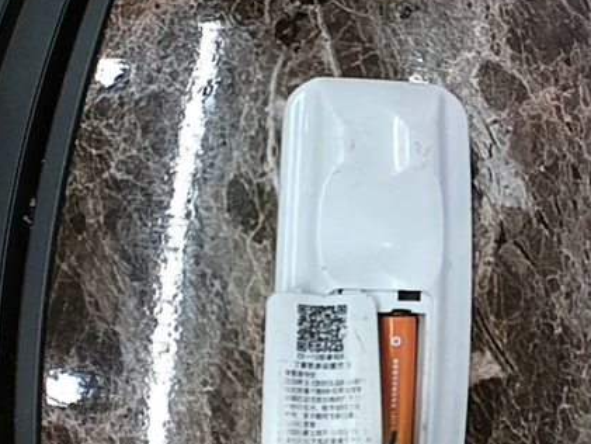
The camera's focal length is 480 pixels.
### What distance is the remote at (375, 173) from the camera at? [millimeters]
110 millimeters.

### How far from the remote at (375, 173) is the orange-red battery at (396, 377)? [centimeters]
4.7 centimeters.

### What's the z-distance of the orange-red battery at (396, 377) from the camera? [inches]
4.1 inches.

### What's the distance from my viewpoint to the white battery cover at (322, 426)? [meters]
0.088 meters.

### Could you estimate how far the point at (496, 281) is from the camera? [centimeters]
12.6 centimeters.

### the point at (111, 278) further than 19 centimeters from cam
No.

